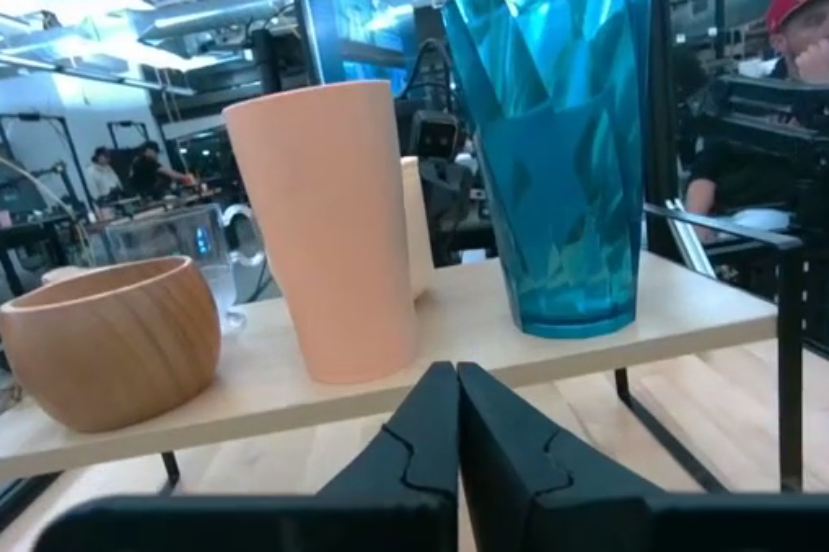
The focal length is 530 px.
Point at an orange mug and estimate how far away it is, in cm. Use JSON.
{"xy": [326, 230], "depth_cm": 22.4}
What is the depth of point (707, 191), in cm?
182.2
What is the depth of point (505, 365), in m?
0.24
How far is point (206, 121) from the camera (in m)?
4.27
